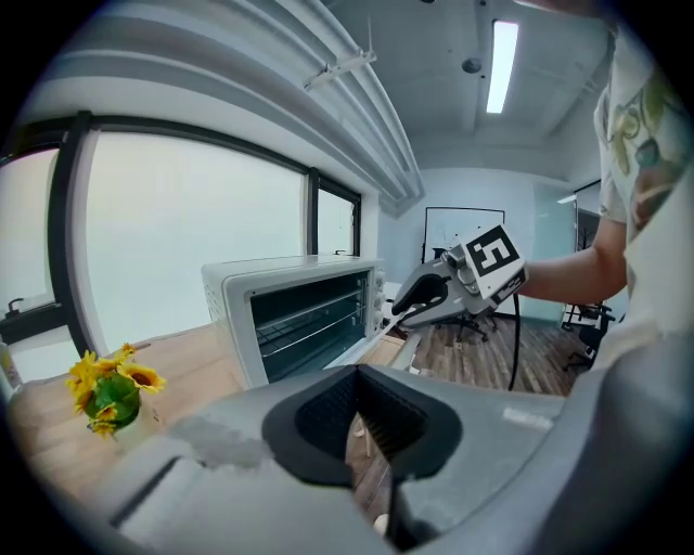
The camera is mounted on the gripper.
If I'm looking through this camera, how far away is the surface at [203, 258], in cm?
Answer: 79.0
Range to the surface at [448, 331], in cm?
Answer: 192.9
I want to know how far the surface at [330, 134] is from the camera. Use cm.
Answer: 105.5
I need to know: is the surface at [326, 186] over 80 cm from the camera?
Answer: yes
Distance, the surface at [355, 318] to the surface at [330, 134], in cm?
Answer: 142.4
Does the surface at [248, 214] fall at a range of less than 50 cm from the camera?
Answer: no
